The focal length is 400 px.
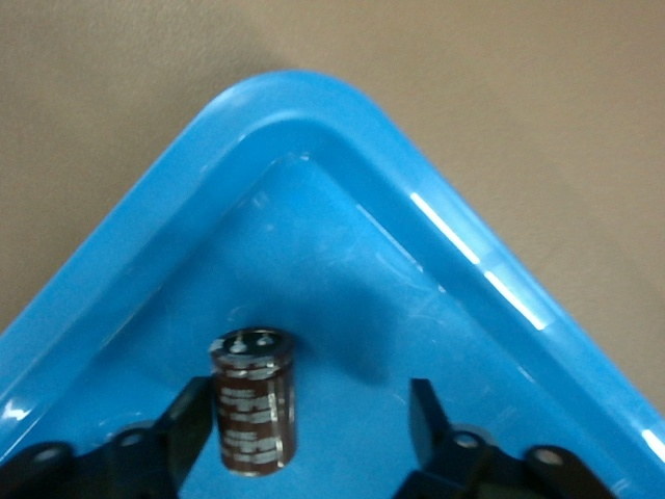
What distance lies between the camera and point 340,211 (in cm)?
15.2

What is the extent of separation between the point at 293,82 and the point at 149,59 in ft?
0.20

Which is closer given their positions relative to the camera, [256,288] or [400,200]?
[400,200]

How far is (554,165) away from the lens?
0.524 ft

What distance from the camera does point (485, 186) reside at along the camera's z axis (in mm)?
159

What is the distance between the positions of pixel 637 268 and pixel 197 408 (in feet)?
0.62

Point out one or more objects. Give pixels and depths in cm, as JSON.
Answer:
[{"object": "capacitor", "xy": [254, 400], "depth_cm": 12.9}, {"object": "tray", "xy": [311, 114], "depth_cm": 11.5}]

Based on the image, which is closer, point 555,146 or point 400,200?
point 400,200

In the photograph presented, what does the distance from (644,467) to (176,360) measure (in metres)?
0.20

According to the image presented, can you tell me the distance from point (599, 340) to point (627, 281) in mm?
29

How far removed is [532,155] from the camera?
158mm

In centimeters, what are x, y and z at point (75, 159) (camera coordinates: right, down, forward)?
(-9.2, -3.3, 14.1)

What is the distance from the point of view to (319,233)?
0.15 meters

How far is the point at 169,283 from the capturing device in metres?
0.15

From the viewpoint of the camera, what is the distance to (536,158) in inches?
6.23

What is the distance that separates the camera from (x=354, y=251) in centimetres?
15.6

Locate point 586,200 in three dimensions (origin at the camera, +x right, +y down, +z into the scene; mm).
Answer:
(103, -22, 164)
